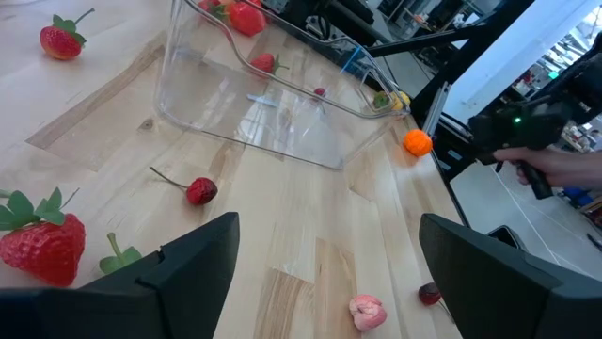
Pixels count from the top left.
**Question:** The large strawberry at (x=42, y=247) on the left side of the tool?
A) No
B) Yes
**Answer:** B

